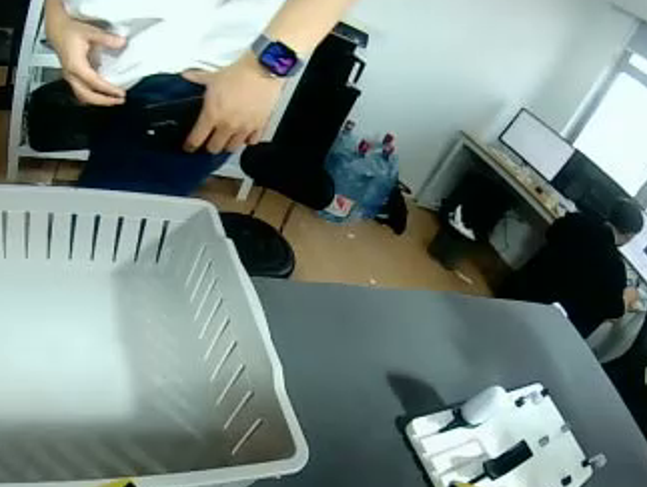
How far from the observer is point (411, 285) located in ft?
7.33

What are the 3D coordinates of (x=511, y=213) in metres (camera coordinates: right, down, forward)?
(1.510, -0.297, 3.171)

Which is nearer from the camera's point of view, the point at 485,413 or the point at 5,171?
the point at 485,413

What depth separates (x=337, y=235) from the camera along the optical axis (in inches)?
89.66

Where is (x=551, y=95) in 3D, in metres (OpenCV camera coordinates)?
(1.862, -1.306, 2.969)

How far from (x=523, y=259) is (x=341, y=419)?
3.10m

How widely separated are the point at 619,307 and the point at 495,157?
1.37m

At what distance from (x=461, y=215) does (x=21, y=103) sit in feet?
8.09

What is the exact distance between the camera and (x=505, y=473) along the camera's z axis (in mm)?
353

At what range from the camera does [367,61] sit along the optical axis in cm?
241.2

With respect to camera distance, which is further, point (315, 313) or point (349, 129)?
point (349, 129)

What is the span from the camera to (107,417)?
9.26 inches

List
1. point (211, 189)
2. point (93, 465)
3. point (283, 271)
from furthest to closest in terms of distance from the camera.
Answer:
1. point (211, 189)
2. point (283, 271)
3. point (93, 465)

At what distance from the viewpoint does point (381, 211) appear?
2660mm

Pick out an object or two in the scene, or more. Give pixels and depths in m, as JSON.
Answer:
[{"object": "board", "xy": [531, 425], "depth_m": 0.443}, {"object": "box", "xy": [229, 365], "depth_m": 0.274}]

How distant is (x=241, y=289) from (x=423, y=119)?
2826mm

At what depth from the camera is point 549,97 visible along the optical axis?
9.793 ft

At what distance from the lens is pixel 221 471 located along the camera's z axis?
0.18 metres
